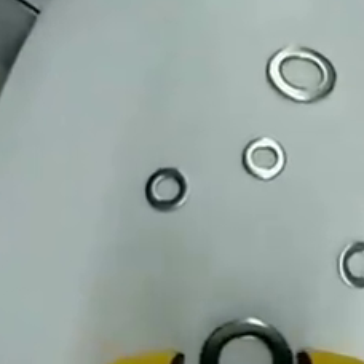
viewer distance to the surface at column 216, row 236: 13 centimeters
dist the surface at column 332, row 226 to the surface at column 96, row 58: 15 centimeters
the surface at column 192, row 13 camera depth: 18 centimeters
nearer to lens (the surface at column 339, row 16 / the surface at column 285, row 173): the surface at column 285, row 173
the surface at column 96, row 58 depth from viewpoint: 18 centimeters
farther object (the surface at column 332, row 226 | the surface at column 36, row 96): the surface at column 36, row 96
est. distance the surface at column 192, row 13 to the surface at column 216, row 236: 13 centimeters
